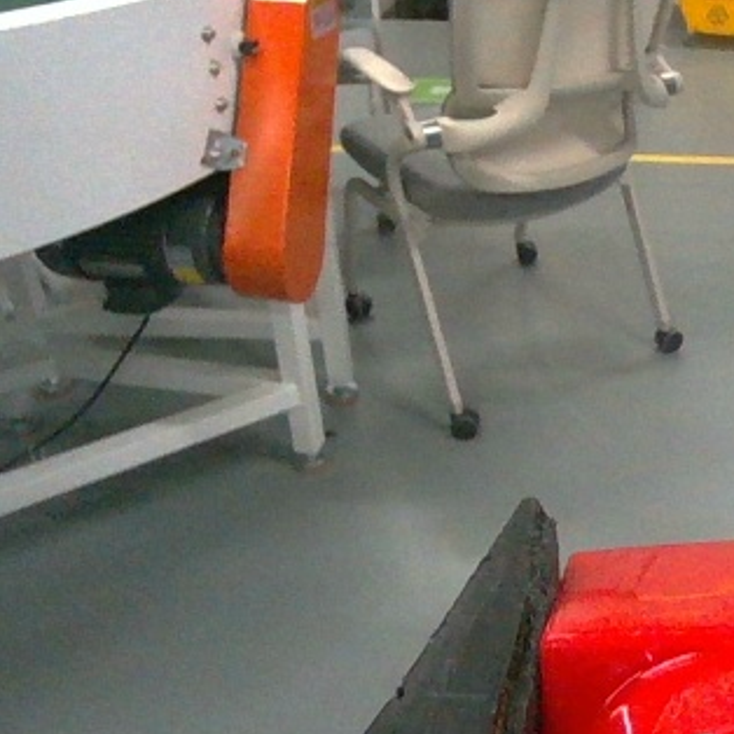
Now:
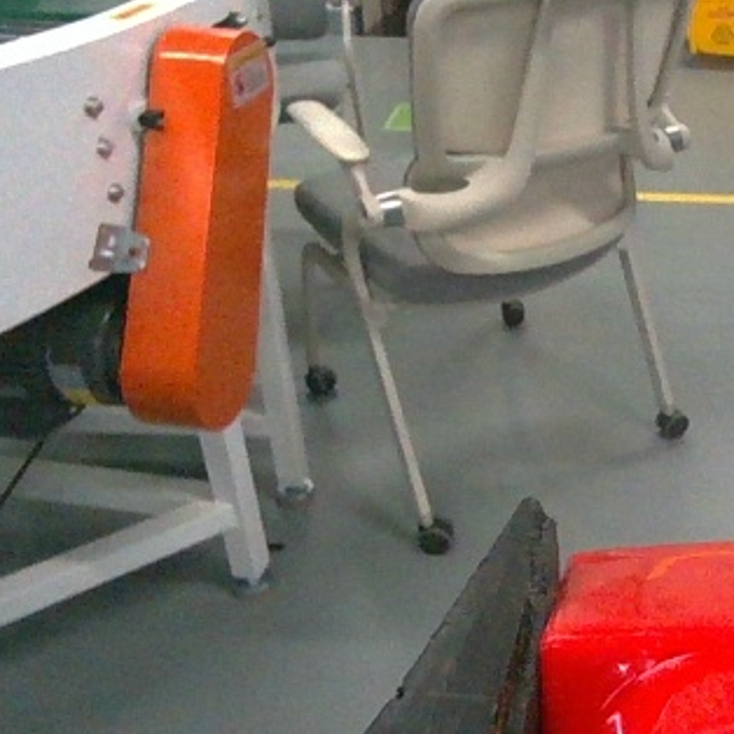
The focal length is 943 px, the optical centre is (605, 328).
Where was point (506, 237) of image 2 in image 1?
[527, 161]
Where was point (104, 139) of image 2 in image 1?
[214, 60]
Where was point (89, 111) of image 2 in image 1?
[205, 37]
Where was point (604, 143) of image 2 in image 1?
[608, 82]
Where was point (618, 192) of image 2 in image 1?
[620, 128]
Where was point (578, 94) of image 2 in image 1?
[587, 38]
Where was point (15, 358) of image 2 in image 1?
[135, 242]
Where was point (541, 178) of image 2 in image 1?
[556, 110]
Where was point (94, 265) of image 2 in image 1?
[204, 162]
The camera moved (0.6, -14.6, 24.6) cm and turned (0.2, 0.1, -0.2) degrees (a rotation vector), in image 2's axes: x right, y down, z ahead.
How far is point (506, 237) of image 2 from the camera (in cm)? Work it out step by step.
Match in image 1: (527, 161)
Lens distortion: small
Corrected for the turn = (527, 161) rotated by (-0.2, -0.1, 0.2) degrees = (526, 164)
Parallax in y = 164 - 237 = -73 px
Pixels from centre = 164 - 328 = -164 px
Depth = (focal length × move down - pixels from centre × move ahead) / parallax = (943 × (-14.6) - (-164) × 24.6) / (-73) = (-13767.8 - (-4034.4)) / (-73) = -9733.4 / (-73) = 133.3 cm
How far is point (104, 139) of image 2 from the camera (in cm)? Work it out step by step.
Match in image 1: (214, 60)
Lens distortion: small
Corrected for the turn = (214, 60) rotated by (-0.2, -0.1, 0.2) degrees = (213, 62)
Parallax in x = 213 - 104 = 109 px
Pixels from centre = 213 - 605 = -392 px
Depth = (focal length × move right - pixels from centre × move ahead) / parallax = (943 × 0.6 - (-392) × 24.6) / 109 = (565.8 - (-9643.2)) / 109 = 10209 / 109 = 93.7 cm
